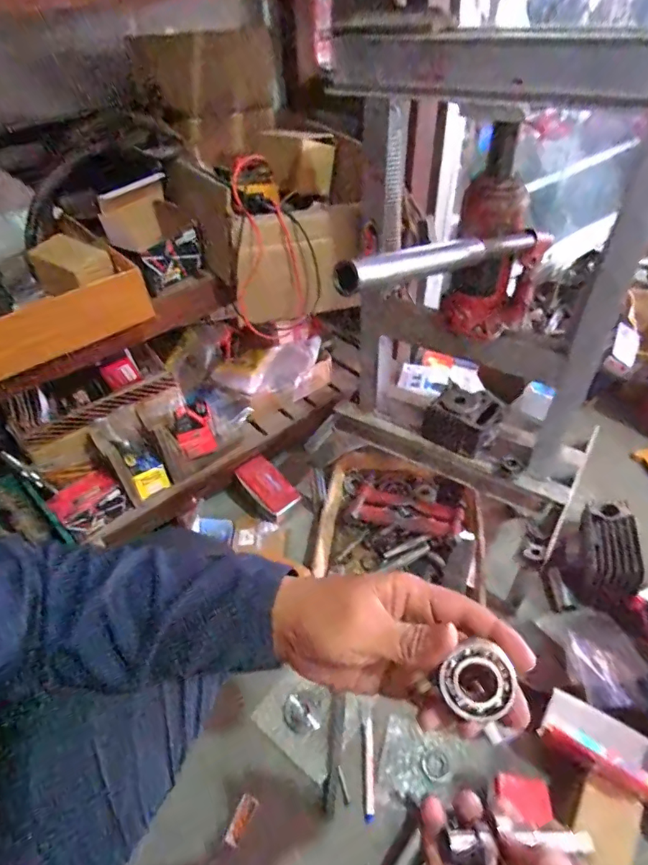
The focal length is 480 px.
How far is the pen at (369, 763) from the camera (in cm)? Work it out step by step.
Edges: (368, 716), (369, 822)
True span across the view ≈ 14.2 cm
Apparent span = √((369 - 368)² + (822 - 716)²) = 106 px
Depth = focal length · true span / apparent span = 480 · 14.2 / 106 = 64.3 cm
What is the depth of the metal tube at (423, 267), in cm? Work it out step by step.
Edges: (333, 281), (538, 235)
True span across the view ≈ 19.3 cm
Apparent span = √((538 - 333)² + (281 - 235)²) = 210 px
Depth = focal length · true span / apparent span = 480 · 19.3 / 210 = 44.1 cm
